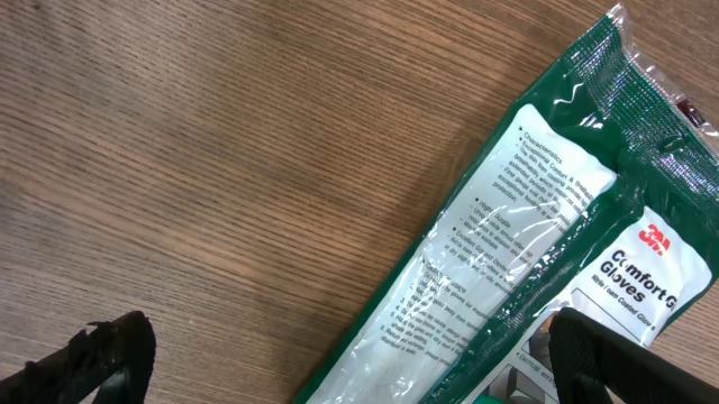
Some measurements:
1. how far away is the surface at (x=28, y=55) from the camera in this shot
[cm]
13.5 cm
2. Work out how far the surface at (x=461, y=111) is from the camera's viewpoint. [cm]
15.6 cm
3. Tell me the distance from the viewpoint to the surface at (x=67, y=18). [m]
0.135 m
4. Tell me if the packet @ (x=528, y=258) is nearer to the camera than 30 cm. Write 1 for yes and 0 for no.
1
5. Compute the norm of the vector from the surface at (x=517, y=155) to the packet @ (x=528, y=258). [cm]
4.5 cm
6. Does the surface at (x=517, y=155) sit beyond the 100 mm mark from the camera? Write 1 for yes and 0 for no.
1
